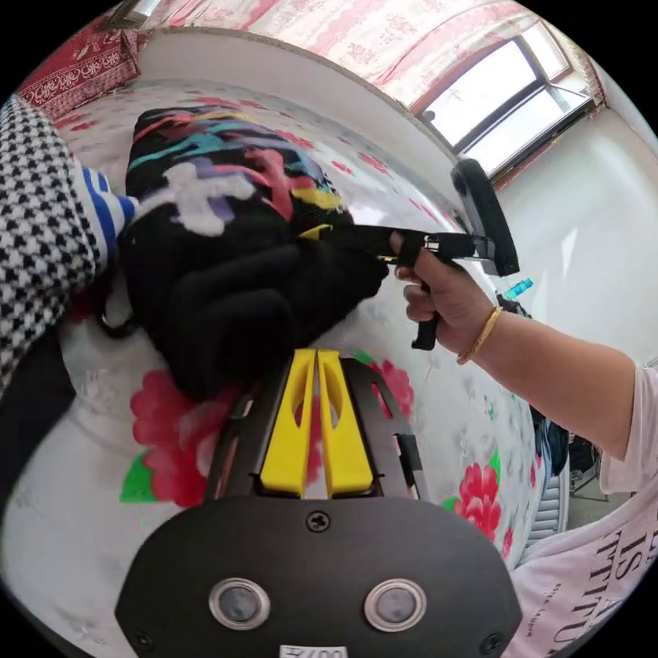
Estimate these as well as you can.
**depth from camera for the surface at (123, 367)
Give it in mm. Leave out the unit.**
97

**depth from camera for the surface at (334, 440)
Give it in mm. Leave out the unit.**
70

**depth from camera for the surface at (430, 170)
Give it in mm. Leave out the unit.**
1203

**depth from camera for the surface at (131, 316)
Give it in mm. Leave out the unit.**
108

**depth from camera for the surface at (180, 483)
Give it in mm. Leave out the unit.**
88

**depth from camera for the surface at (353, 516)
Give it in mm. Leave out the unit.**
43

